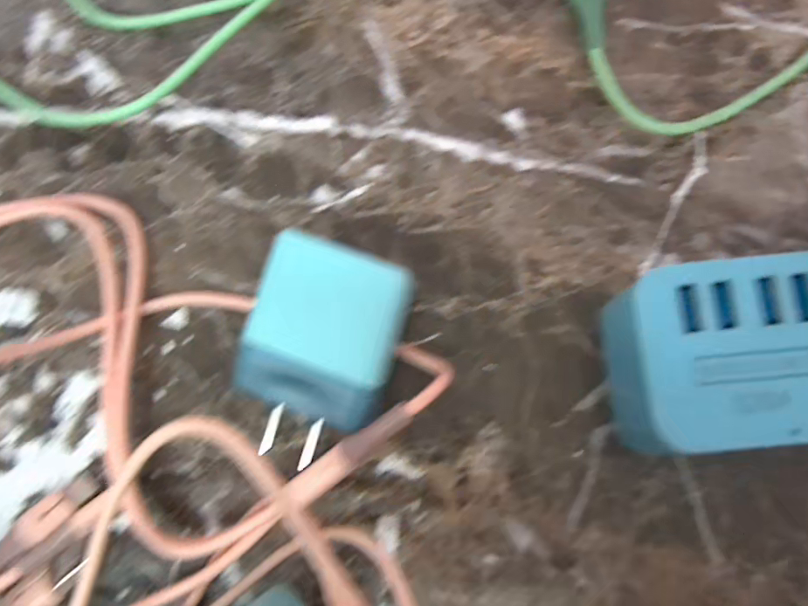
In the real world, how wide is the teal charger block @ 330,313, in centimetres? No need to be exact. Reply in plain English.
Width-wise, the teal charger block @ 330,313 comes in at 4 centimetres.

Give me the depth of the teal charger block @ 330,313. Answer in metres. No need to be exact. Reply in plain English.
The teal charger block @ 330,313 has a depth from the camera of 0.16 metres.

